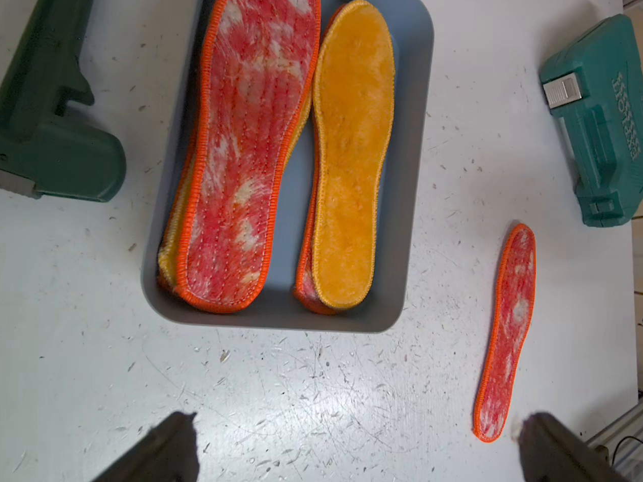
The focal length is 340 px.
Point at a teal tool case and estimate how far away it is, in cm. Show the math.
Pixel: (591, 77)
Opposite edges: (582, 35), (625, 222)
Size in pixels = sqrt((625 - 582)^2 + (222 - 35)^2) = 192 px
True size: about 24.6 cm
Distance = focal length * true size / size in pixels = 340 * 24.6 / 192 = 43.6 cm
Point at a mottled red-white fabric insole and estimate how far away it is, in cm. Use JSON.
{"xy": [516, 271], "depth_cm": 41.8}
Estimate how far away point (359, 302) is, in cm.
30.3
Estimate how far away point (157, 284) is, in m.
0.22
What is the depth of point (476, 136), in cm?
39.4
